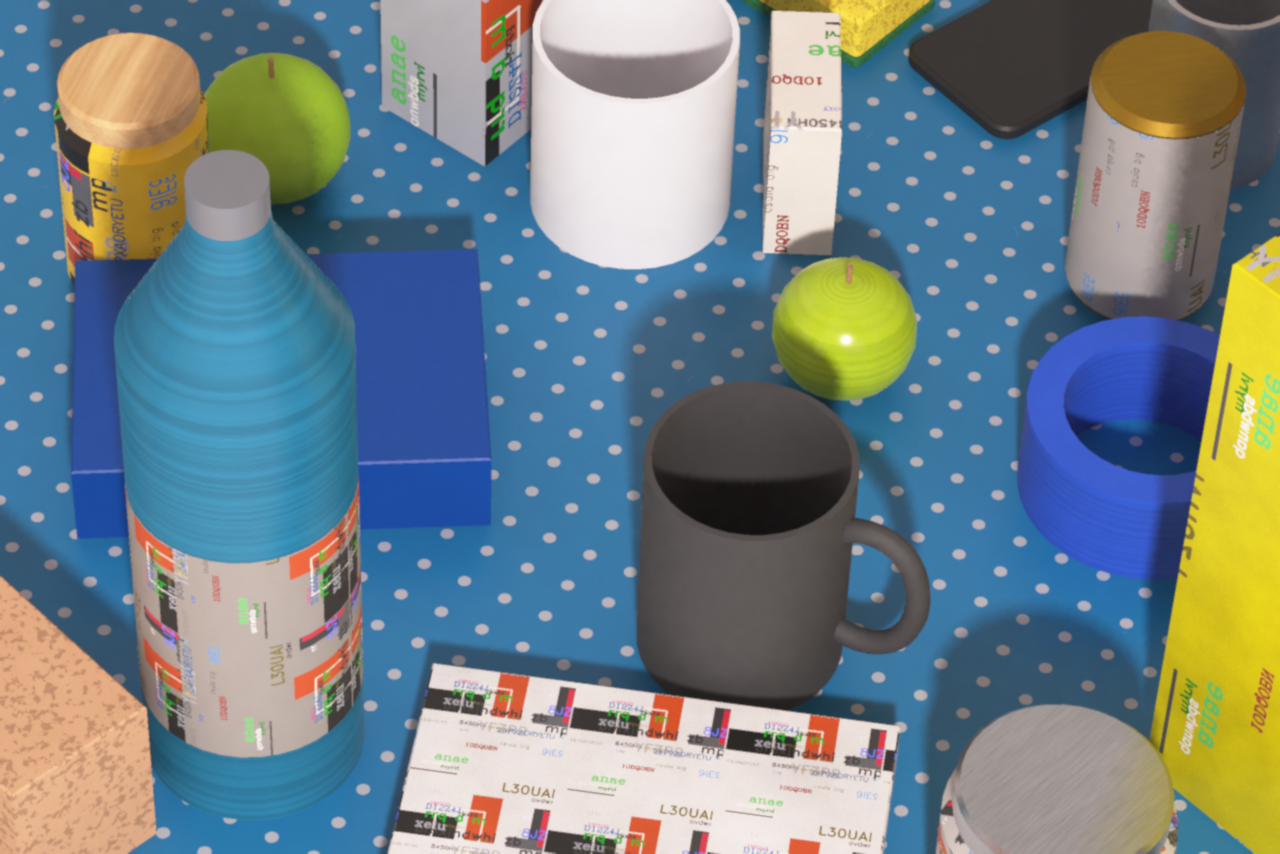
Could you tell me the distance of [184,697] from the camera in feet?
5.832

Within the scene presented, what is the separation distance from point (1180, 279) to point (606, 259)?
252 millimetres

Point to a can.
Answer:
(1154, 176)

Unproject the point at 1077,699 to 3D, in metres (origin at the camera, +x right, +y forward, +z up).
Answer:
(0.178, 1.878, -0.111)

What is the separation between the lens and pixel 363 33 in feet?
7.014

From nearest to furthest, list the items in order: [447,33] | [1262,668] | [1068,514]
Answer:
[1262,668]
[1068,514]
[447,33]

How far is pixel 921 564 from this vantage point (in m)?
1.817

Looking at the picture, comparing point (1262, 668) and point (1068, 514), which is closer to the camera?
point (1262, 668)

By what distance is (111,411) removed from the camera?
1.914 meters

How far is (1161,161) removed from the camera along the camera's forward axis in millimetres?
1945

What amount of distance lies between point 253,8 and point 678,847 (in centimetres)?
54.2

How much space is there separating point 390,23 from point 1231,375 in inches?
20.82

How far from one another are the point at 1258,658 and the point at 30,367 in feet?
1.843

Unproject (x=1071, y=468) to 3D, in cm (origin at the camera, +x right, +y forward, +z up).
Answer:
(17.8, 190.0, -1.7)

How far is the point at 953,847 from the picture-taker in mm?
1728

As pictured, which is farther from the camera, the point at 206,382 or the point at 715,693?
the point at 715,693

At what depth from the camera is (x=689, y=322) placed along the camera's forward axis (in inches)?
79.41

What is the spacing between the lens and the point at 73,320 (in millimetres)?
2007
